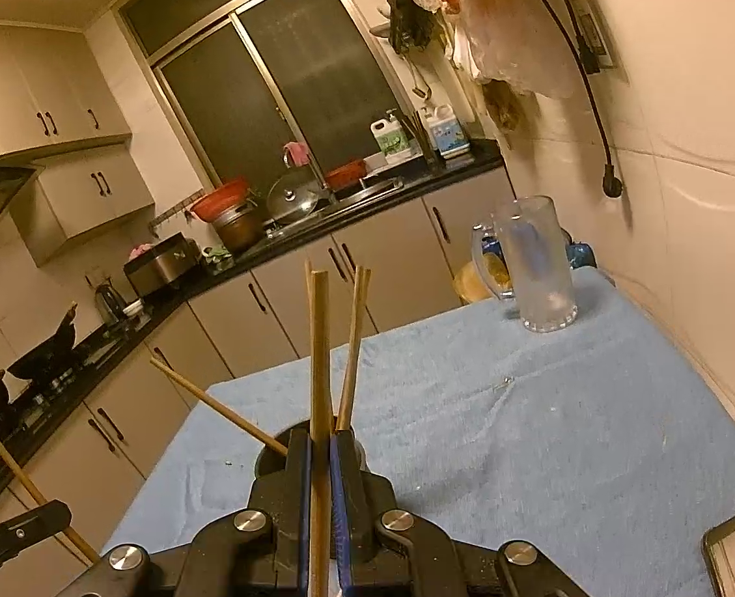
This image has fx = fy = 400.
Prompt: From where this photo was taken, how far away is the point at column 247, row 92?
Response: Its depth is about 1866 millimeters.

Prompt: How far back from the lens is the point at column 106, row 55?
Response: Estimated at 1656 millimeters.

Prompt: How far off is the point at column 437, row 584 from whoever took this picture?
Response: 56 millimeters or so.

